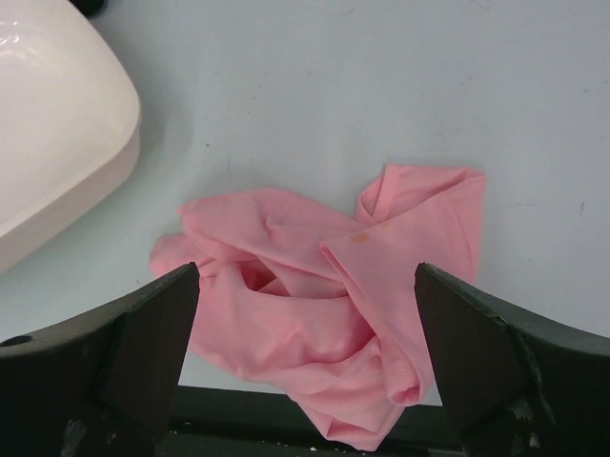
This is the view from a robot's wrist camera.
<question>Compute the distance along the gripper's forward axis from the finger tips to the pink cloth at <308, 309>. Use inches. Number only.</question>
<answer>2.0</answer>
